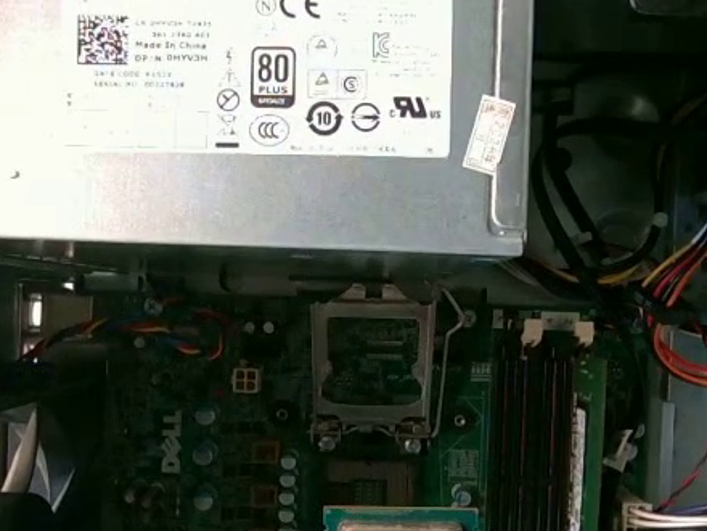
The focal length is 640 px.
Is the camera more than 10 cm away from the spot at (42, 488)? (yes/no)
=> yes
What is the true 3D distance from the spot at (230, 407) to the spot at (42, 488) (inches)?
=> 3.3 in
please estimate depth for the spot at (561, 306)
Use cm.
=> 27.4 cm
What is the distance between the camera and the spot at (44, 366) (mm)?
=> 198 mm
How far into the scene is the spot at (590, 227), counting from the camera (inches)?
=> 10.8 in
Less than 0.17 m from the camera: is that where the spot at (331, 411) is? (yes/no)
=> no
